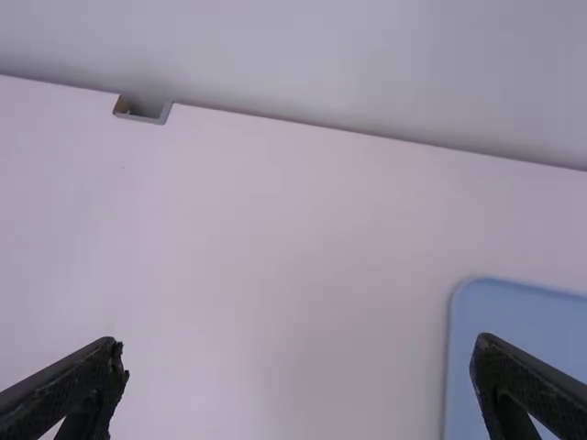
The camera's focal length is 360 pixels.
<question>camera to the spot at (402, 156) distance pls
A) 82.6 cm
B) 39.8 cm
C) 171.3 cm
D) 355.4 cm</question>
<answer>B</answer>
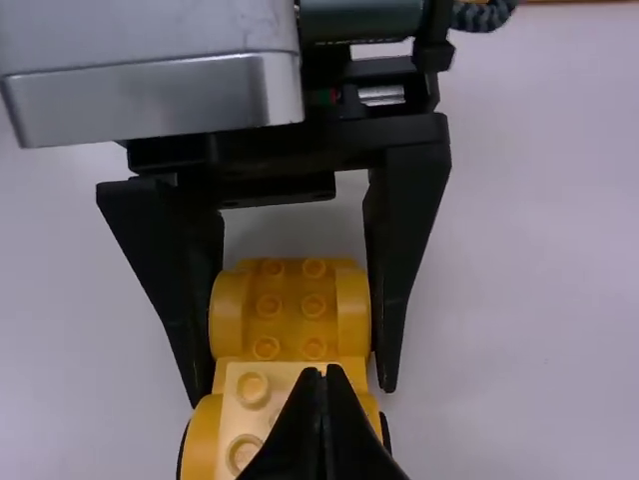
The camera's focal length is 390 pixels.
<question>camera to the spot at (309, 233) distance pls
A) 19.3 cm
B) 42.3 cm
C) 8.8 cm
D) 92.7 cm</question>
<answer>A</answer>
